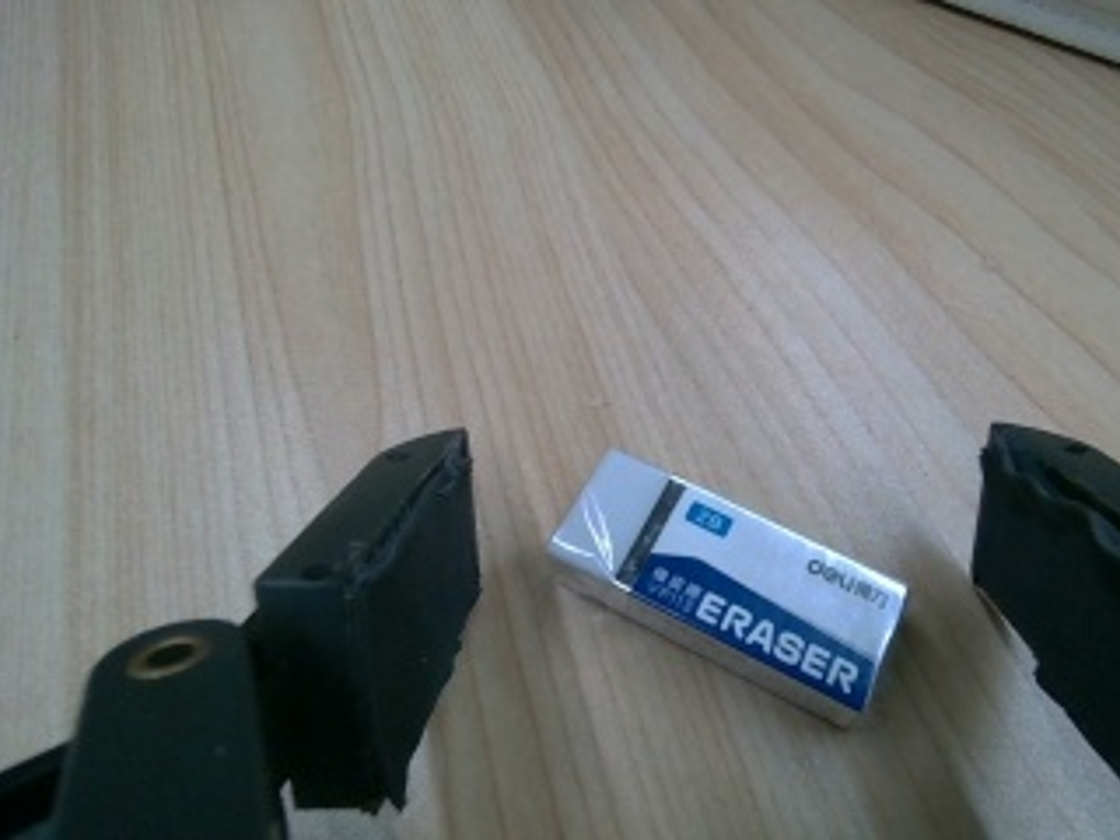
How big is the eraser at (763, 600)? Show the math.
Physical span ≈ 4.1 cm
Opposite edges: (575, 507), (882, 660)
Apparent span = √((882 − 575)² + (660 − 507)²) = 343 px
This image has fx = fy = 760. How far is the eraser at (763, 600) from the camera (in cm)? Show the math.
Depth = focal length × physical span ÷ apparent span = 760 × 4.1 ÷ 343 = 9.1 cm
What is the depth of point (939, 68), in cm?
16.4
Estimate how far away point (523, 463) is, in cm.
11.4
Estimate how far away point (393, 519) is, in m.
0.07
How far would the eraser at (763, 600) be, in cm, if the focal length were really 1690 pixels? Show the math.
Depth = focal length × physical span ÷ apparent span = 1690 × 4.1 ÷ 343 = 20.2 cm
